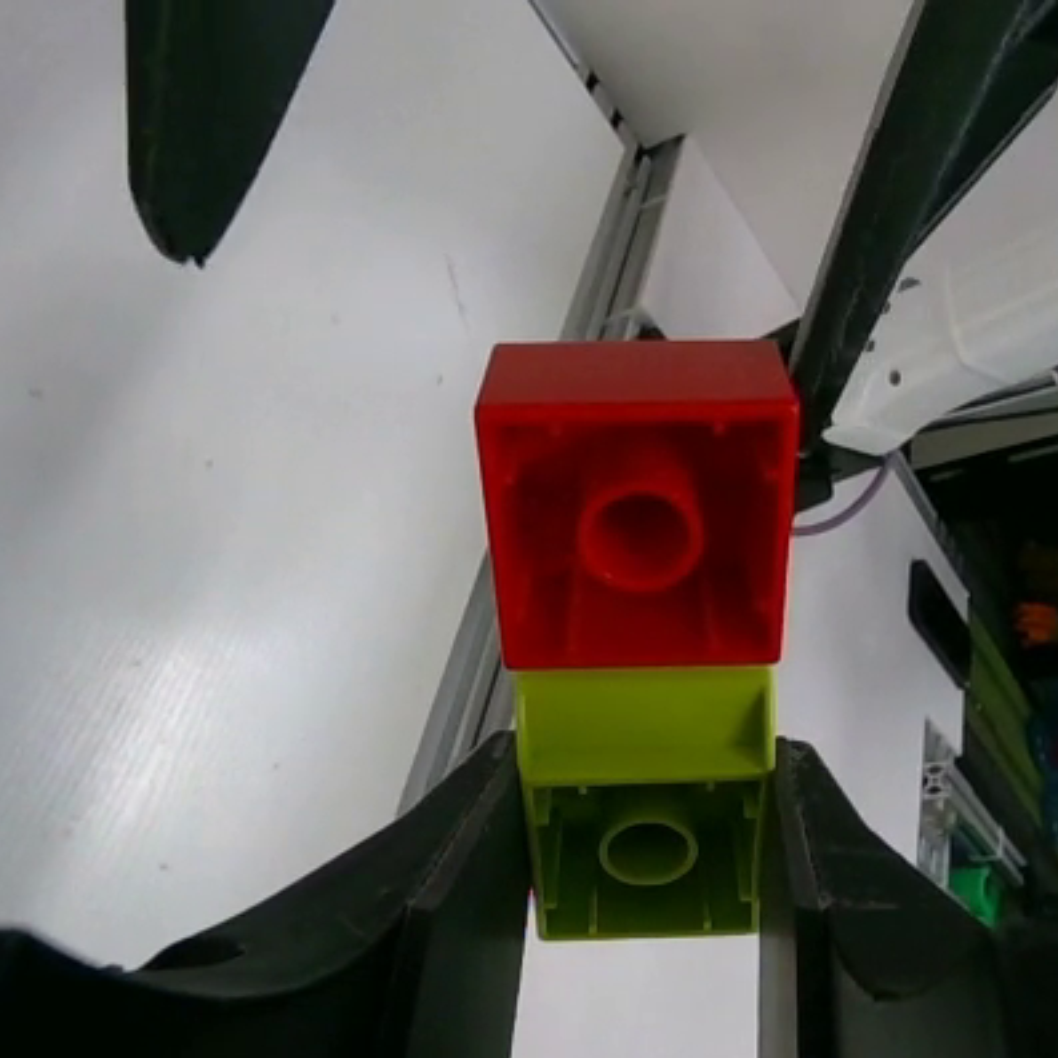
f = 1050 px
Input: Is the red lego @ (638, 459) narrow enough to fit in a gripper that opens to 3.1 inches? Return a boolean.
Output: true
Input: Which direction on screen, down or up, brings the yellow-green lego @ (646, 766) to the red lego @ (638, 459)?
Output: up
